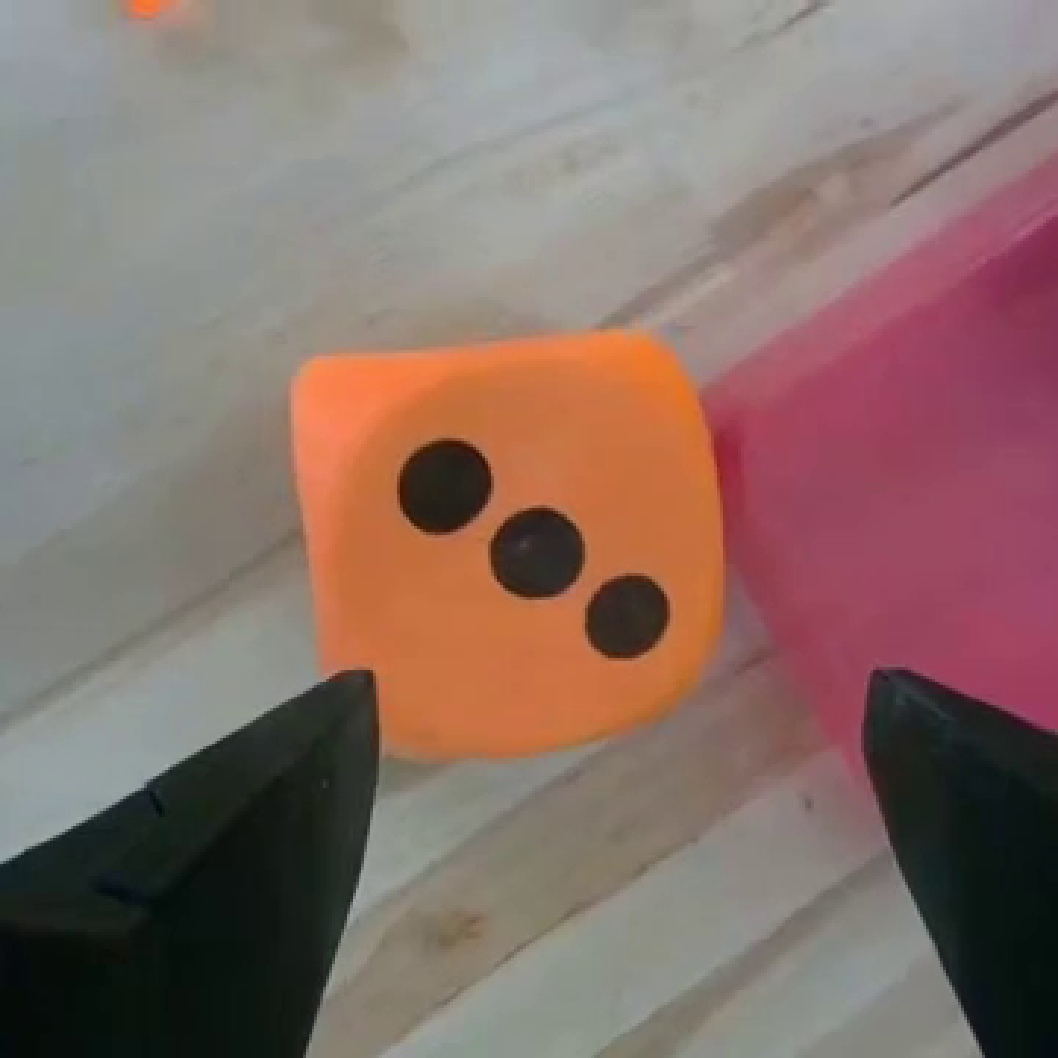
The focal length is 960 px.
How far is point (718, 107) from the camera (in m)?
0.248
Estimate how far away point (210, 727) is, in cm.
25.1
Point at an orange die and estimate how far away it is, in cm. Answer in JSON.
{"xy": [506, 471], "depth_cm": 17.4}
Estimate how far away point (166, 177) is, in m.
0.223
